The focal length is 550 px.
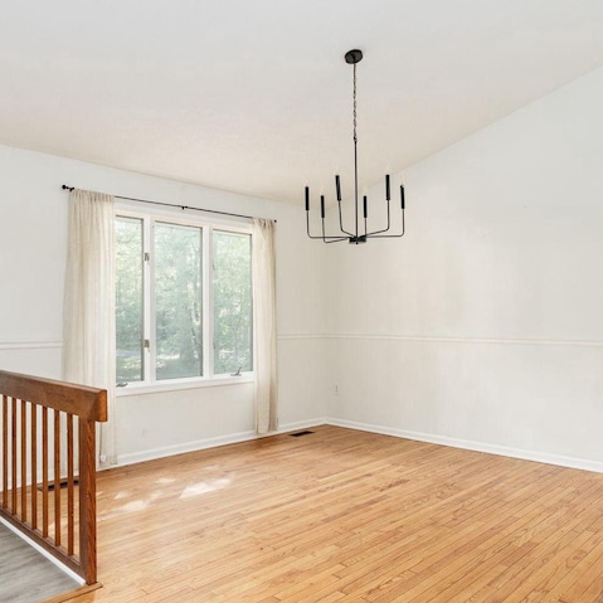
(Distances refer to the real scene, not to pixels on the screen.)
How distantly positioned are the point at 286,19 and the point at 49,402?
243cm

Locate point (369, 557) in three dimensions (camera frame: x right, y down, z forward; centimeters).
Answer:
(34, 128, 273)

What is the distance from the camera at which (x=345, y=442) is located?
17.3 feet

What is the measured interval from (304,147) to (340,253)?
163cm

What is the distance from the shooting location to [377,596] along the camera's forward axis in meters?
2.34

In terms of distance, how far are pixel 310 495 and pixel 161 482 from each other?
112 centimetres

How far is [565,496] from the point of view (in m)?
3.60

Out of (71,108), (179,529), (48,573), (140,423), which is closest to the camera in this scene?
(48,573)

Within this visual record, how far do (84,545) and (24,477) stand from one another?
725 mm

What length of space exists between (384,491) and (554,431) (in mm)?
1611

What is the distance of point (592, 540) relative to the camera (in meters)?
2.88

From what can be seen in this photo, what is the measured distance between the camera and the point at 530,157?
4.59 metres

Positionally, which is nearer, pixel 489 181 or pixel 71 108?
pixel 71 108

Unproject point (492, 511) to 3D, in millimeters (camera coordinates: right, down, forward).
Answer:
(1178, 1295, 3343)

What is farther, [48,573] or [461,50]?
[461,50]

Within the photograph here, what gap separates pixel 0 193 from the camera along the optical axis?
4005 mm

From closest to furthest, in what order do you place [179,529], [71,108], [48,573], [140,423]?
[48,573] < [179,529] < [71,108] < [140,423]

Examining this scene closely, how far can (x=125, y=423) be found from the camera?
4.57 meters

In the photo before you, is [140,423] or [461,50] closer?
[461,50]

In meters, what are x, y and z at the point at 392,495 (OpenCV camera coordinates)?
(0.61, 1.31, 3.68)

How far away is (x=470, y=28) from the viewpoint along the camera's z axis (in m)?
3.53

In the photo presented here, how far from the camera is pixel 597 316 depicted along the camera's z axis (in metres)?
4.18

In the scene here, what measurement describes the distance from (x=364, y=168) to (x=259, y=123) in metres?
1.45
